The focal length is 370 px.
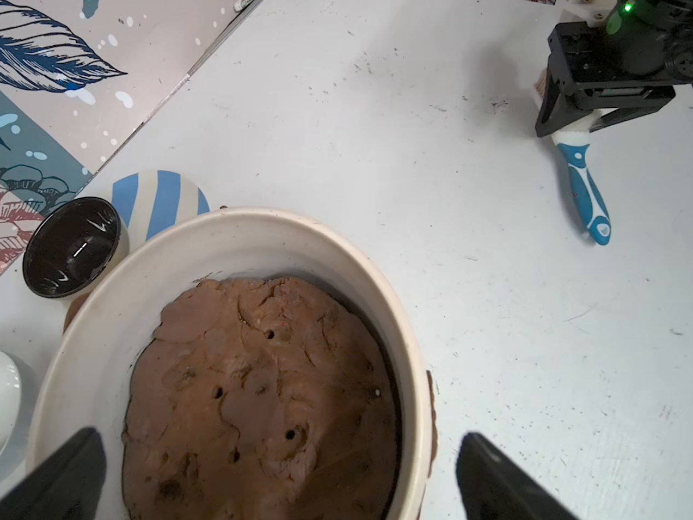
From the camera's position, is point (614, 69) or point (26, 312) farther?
point (26, 312)

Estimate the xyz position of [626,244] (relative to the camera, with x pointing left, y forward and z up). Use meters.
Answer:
(-0.249, 0.384, 0.015)

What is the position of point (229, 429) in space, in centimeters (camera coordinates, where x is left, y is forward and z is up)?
(7.3, 22.1, -9.7)

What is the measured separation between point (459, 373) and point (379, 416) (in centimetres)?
13.1

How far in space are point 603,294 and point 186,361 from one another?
13.95 inches

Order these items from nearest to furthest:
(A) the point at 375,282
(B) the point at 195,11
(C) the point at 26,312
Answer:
(A) the point at 375,282
(C) the point at 26,312
(B) the point at 195,11

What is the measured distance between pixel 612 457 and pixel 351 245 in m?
0.263

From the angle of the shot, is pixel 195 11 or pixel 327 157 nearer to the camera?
pixel 327 157

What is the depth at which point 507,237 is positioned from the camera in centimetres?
39.4

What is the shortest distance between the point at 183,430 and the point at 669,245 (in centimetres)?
43.2

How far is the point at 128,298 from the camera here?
22.0cm

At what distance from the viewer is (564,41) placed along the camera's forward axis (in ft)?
1.094

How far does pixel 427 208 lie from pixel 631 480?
0.824 feet

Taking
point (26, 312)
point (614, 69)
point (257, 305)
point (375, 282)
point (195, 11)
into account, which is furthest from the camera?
point (195, 11)

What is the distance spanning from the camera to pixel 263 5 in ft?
1.964

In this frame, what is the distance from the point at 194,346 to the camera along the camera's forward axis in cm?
24.5

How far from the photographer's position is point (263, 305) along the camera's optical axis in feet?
0.843

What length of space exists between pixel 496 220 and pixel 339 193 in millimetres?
163

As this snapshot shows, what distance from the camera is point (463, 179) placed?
425 millimetres

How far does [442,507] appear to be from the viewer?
0.303 m

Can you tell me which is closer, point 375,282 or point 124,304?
point 375,282

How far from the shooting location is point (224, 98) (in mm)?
509

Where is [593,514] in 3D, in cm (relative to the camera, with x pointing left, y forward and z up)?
(-16.8, 30.2, -16.6)
